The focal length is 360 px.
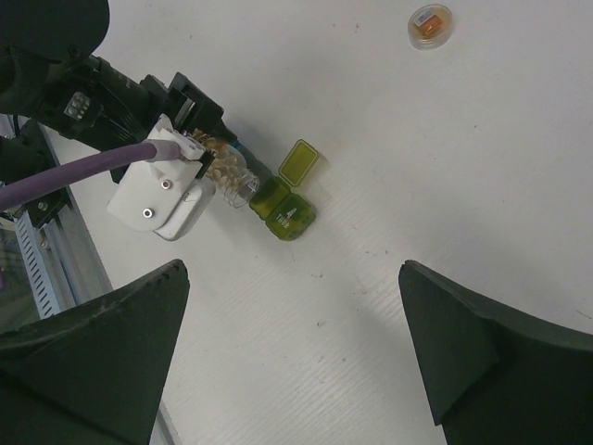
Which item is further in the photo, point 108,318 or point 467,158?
point 467,158

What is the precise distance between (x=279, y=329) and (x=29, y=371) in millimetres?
286

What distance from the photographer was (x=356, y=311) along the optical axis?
1.023 feet

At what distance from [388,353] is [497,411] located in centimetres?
22.7

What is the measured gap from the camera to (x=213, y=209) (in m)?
0.399

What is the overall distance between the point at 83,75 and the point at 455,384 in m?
0.251

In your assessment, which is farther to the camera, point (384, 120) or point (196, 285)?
point (196, 285)

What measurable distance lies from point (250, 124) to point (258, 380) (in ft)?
0.878

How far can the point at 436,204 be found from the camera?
1.003 feet

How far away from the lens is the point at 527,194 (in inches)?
11.02

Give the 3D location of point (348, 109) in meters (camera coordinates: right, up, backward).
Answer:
(0.051, 0.115, -0.360)

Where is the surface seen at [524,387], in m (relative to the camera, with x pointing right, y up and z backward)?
(0.044, -0.031, -0.069)

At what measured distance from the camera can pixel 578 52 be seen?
0.947ft

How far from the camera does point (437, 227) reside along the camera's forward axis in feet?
0.988

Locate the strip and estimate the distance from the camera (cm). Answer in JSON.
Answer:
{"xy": [287, 211], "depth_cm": 33.3}

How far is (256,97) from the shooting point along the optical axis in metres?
0.411

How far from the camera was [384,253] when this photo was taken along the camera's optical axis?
1.029ft

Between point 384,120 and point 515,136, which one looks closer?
point 515,136
